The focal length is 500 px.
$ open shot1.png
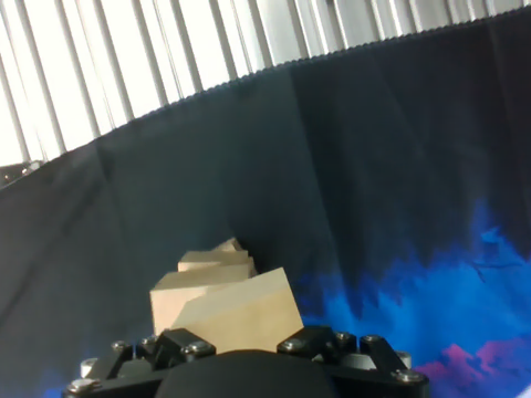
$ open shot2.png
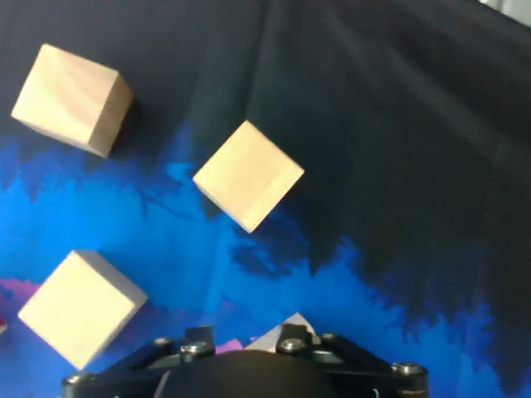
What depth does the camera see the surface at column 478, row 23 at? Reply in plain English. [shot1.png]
Estimated at 53.6 centimetres.

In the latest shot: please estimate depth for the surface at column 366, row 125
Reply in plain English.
The camera is 43.1 centimetres from the surface at column 366, row 125.

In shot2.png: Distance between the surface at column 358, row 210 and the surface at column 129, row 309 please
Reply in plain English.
20.1 centimetres or so.

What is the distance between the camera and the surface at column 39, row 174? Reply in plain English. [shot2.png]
Close to 41.0 centimetres.

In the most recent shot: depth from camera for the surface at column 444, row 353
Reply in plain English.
I'd say 41.5 centimetres.

